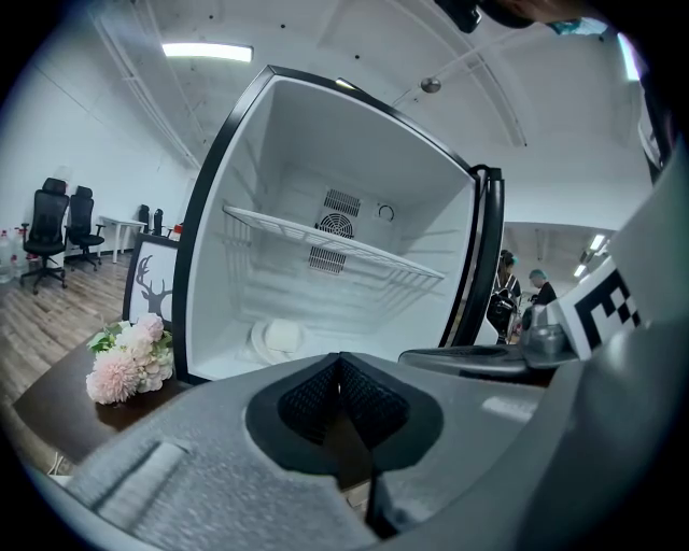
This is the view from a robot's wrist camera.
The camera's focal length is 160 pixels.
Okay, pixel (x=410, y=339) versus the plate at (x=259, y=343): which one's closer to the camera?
The plate at (x=259, y=343).
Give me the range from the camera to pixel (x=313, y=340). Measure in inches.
Approximately 13.3in.
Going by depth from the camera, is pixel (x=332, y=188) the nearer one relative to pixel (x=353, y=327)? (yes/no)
Yes.
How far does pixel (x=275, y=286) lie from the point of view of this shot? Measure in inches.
Approximately 14.3in.
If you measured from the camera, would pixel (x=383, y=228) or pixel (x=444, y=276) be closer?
Pixel (x=444, y=276).
